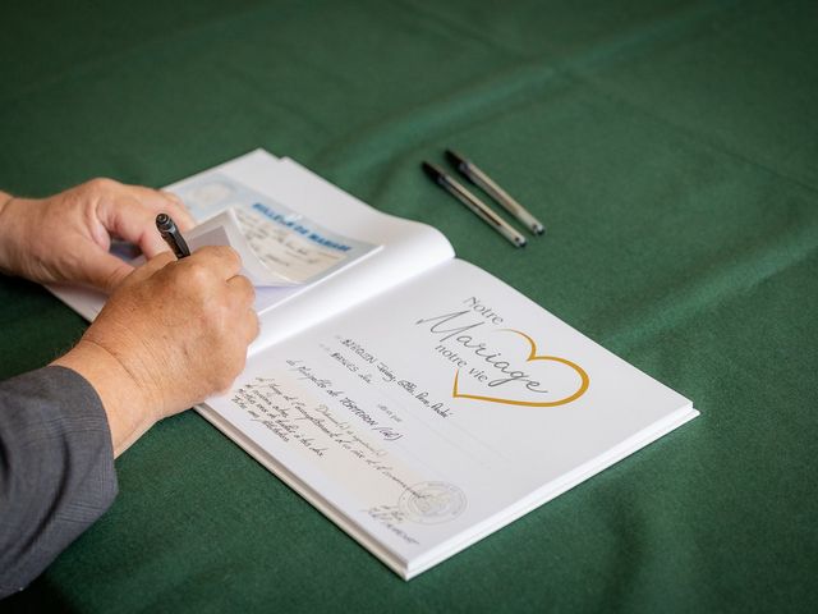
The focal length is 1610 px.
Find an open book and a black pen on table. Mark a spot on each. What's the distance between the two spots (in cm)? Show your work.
Open book: at (404, 371), depth ~ 114.1 cm
Black pen on table: at (473, 204), depth ~ 134.8 cm
Gap across the image ~ 14.4 cm
Depth gap = 134.8 - 114.1 = 20.7 cm
Straight-line distance = sqrt(gap across the image**2 + depth gap**2) = sqrt(14.4**2 + 20.7**2) = 25.2 cm
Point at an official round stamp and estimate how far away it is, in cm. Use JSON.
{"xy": [432, 503], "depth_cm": 103.3}
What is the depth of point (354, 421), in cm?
110.0
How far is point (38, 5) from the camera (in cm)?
172.2
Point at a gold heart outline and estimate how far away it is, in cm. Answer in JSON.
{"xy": [529, 360], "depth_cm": 114.4}
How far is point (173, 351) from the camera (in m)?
1.099
